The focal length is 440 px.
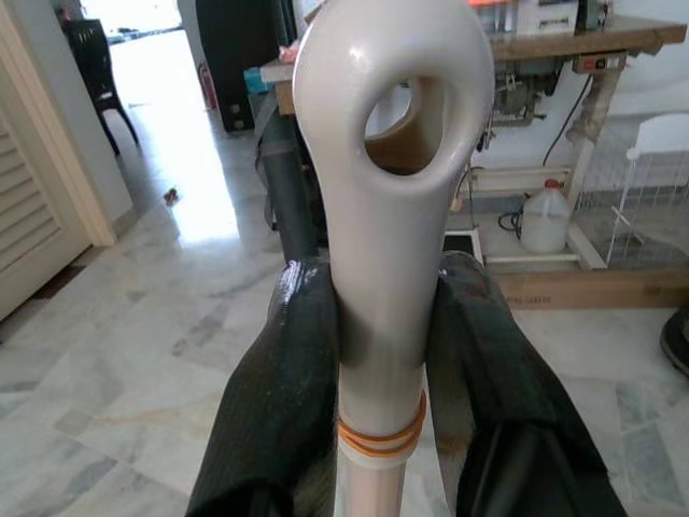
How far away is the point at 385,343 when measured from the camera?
8.6 cm

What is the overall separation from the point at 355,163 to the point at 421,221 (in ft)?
0.049

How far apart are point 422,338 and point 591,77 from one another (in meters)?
1.366

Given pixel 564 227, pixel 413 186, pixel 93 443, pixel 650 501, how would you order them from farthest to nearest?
pixel 564 227 → pixel 93 443 → pixel 650 501 → pixel 413 186

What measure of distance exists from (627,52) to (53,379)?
156.5 centimetres

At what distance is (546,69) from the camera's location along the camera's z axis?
1.043 m

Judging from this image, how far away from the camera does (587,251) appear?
1.247 metres

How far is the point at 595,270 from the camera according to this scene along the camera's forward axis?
1.127 m

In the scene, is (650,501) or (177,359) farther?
(177,359)

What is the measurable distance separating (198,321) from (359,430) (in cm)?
124.7

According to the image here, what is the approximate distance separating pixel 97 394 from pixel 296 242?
0.640 m

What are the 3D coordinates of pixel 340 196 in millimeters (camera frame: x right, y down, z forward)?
(-1, -10, 69)

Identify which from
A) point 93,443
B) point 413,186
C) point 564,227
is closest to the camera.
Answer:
point 413,186

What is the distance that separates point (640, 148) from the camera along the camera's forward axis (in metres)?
1.012

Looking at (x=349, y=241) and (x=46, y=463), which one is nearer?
(x=349, y=241)

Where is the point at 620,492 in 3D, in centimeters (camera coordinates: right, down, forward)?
(47.2, 40.8, 76.0)

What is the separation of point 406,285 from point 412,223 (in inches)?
0.52

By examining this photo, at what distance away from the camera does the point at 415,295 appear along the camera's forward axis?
81 millimetres

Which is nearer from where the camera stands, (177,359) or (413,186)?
(413,186)

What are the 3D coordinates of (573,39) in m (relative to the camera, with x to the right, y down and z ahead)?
(0.472, -0.458, 0.917)

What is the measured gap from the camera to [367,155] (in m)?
0.065

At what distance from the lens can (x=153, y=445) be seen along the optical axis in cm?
92.7

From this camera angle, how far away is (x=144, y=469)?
2.904 ft
